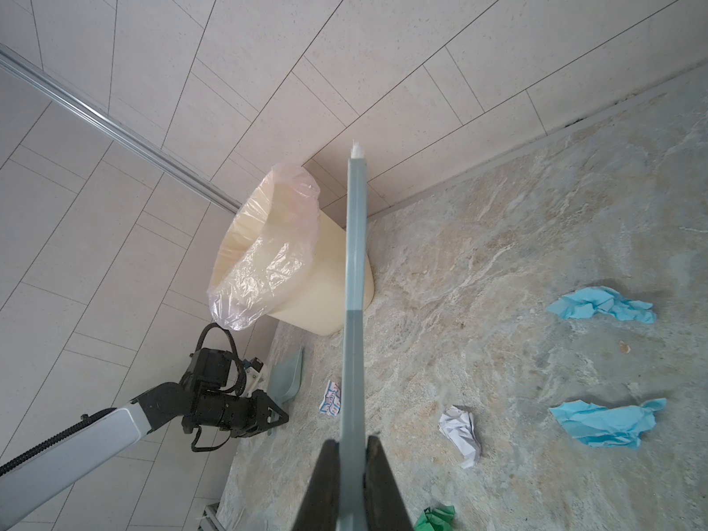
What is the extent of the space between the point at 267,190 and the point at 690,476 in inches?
25.10

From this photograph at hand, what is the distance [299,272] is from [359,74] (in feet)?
1.042

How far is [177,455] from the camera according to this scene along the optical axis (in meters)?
0.709

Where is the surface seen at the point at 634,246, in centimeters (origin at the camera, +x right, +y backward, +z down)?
(30.5, -33.7, -1.8)

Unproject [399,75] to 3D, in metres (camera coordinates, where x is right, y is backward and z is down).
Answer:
(0.071, -0.494, -0.278)

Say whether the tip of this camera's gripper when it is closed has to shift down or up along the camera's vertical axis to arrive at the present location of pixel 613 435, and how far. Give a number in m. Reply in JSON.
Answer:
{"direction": "down", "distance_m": 0.087}

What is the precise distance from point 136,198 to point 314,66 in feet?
1.845

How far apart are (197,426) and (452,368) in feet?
1.556

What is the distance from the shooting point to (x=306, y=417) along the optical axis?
59.9 centimetres

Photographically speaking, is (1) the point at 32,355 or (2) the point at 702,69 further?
(1) the point at 32,355

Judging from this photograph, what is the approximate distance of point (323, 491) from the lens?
68 millimetres

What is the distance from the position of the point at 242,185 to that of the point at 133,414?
0.575m

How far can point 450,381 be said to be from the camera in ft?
1.354

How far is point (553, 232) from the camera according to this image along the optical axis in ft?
1.339

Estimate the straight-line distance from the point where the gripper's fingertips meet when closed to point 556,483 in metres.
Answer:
0.317

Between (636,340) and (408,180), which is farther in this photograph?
(408,180)

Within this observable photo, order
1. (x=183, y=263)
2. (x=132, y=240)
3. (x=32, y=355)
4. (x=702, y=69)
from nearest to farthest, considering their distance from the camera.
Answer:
(x=702, y=69) → (x=32, y=355) → (x=132, y=240) → (x=183, y=263)

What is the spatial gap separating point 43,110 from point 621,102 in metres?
1.081

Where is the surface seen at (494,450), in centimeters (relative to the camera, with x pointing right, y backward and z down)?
(16.2, -33.6, 20.0)

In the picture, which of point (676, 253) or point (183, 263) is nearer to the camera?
point (676, 253)

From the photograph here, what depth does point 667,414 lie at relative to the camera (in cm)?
25.9

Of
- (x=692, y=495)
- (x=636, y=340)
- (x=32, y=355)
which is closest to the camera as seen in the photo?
(x=692, y=495)

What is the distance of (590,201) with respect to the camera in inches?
15.51

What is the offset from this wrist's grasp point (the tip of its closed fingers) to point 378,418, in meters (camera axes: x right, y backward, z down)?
(0.043, -0.382, 0.178)

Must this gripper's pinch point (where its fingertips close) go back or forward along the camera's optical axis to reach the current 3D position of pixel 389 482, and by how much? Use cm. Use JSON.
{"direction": "back", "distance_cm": 2.0}

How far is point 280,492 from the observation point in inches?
21.75

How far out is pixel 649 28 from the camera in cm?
38.3
